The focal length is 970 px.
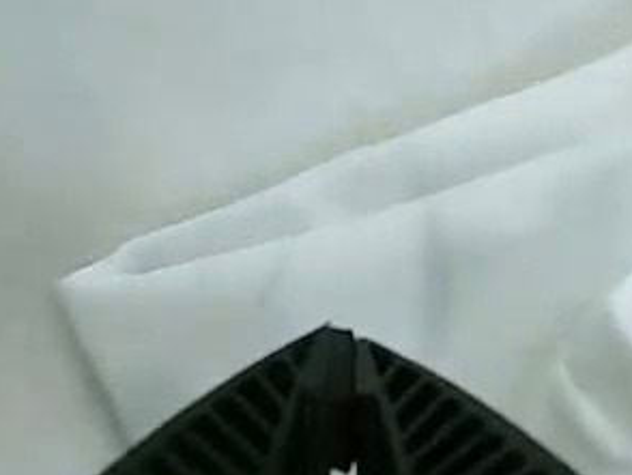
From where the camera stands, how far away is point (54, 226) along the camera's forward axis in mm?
178

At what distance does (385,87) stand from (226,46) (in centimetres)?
2.8

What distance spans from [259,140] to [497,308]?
2.00 inches

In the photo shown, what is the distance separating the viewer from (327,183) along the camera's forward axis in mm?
171

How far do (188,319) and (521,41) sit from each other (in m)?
0.076

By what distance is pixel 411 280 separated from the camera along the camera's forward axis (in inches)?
6.55

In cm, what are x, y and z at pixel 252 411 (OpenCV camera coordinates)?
(-0.7, 2.0, 11.4)

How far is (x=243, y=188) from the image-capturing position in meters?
0.173

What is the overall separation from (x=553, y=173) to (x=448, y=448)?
71mm

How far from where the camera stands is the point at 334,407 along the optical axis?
11.8 cm

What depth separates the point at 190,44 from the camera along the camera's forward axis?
169 mm

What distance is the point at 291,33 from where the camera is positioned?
6.56 inches

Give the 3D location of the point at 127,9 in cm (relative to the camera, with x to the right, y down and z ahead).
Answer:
(-3.2, -3.9, 16.9)

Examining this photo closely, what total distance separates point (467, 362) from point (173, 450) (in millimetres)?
75

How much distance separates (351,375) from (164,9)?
7.8 centimetres

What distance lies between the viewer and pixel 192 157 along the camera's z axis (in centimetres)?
17.3

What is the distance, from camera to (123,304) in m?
0.177

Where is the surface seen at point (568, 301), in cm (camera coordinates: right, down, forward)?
(4.3, 1.1, 16.4)
